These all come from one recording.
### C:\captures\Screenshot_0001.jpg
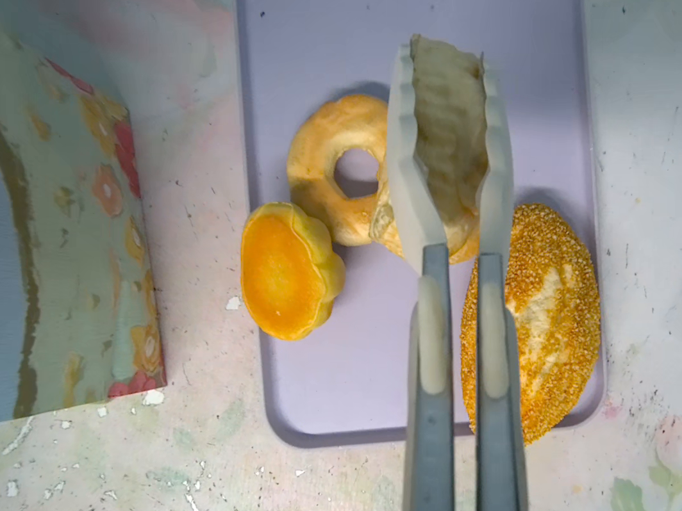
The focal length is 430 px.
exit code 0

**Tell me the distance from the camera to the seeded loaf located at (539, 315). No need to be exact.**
10 in

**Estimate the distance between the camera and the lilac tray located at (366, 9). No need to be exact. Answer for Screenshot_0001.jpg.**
15 in

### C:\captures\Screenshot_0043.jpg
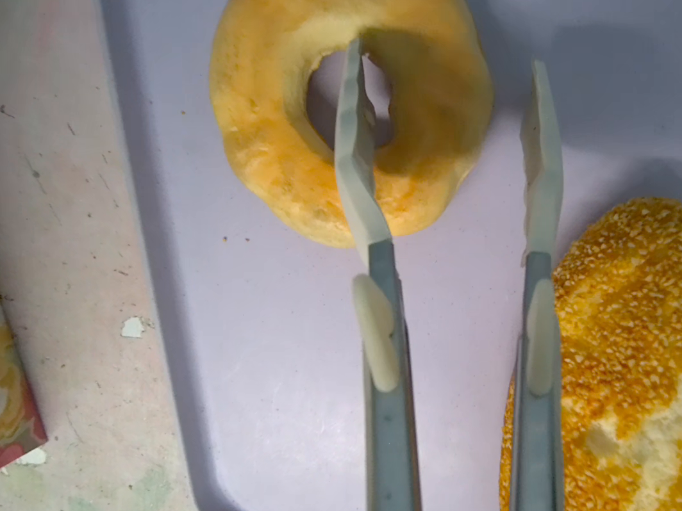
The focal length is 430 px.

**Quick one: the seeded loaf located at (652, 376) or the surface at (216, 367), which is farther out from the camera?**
The surface at (216, 367)

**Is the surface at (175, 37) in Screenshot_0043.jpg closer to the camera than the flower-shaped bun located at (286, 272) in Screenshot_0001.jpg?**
Yep

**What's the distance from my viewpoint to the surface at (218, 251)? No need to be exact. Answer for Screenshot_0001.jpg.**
15 in

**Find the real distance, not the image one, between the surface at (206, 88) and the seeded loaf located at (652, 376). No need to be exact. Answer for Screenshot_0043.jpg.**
8 in

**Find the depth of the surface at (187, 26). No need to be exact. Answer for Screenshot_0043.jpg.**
8 in

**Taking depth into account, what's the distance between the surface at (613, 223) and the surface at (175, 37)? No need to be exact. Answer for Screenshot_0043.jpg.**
7 in

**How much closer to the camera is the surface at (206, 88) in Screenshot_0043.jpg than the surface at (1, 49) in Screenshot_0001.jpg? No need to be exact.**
4 in

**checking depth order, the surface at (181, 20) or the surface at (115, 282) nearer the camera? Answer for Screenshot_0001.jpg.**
The surface at (115, 282)

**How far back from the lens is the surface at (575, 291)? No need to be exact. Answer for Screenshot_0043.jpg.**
6 in

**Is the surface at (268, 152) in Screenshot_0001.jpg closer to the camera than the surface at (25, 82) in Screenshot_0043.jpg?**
Nope

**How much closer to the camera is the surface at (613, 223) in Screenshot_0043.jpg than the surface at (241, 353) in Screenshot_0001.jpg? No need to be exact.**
9 in

